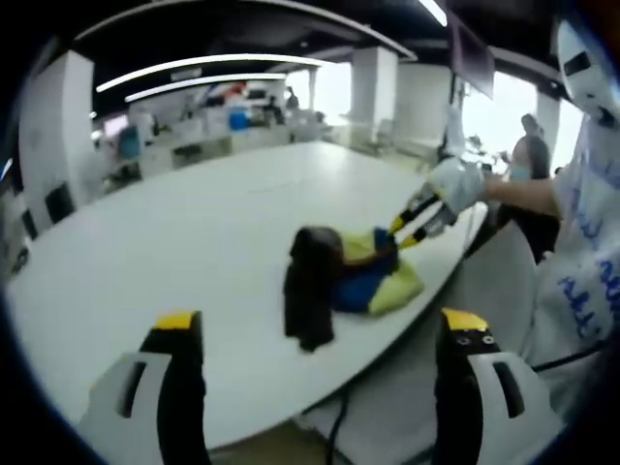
(1) What distance is pixel <224, 350> from the camera at, in centimeters? Digits only.
Solution: 23.0
(2) I'm trying to tell which is farther from the camera, pixel <389, 189> or pixel <390, 123>.
Solution: pixel <390, 123>
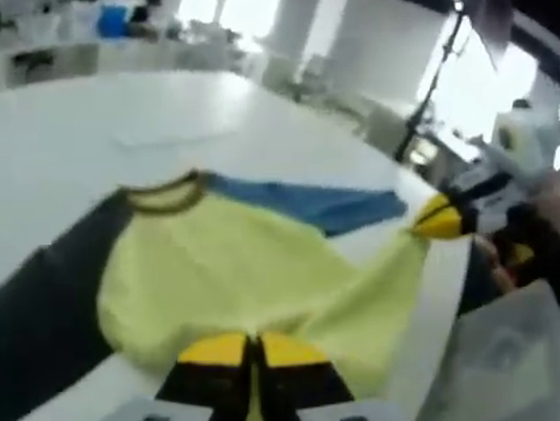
(3) What distance is pixel <304, 198> from the camera at, in centimeters? Digits only.
Solution: 48.3
(4) I'm trying to tell which is farther from the camera, pixel <455, 100> or pixel <338, 9>.
Solution: pixel <338, 9>
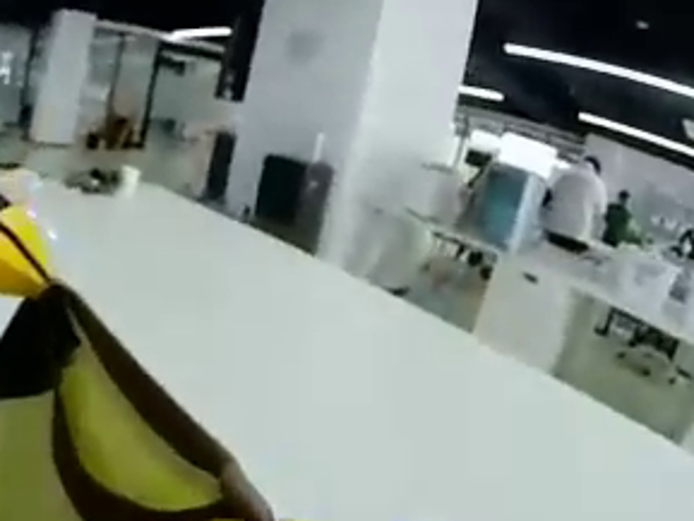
(5) What distance is pixel <150, 200> from the camera at, in centimeters? Digits only.
Solution: 153.8
(6) I'm trying to tell which is farther from the camera, pixel <15, 66> or pixel <407, 250>.
Solution: pixel <15, 66>
